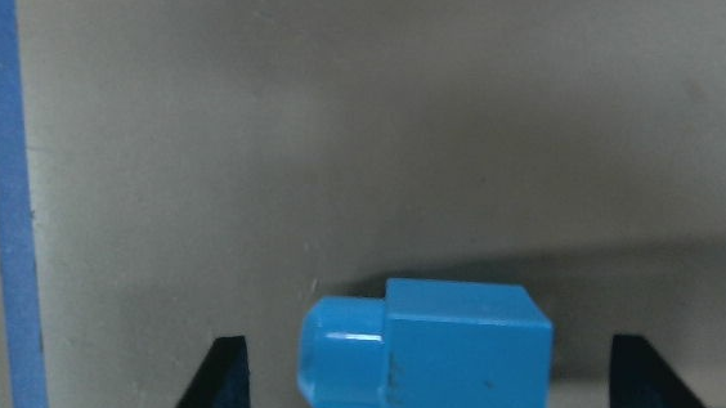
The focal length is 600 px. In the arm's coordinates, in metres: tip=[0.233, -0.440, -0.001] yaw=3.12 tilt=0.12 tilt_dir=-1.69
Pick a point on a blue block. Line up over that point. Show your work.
Blue block: pixel (443, 358)
Going straight down, the gripper lands at: (434, 349)
Offset right in the picture ≈ 0.000 m
Offset up in the picture ≈ 0.007 m
Picture right, in the arm's axes = (cos(yaw), sin(yaw)) = (cos(3.12), sin(3.12)) = (-1.000, 0.022)
Picture up, in the arm's axes = (-sin(yaw), cos(yaw)) = (-0.022, -1.000)
Move = offset right × picture right + offset up × picture up = 0.000 × (-1.000, 0.022) + 0.007 × (-0.022, -1.000) = (0.000, -0.007) m
Goal = tip + move = (0.233, -0.440) + (0.000, -0.007) = (0.233, -0.447) m
Length of the move = √(0.000² + (-0.007)²) = 0.007 m
Lined up already (within 0.02 m)? 0.007 < 0.02, so yes
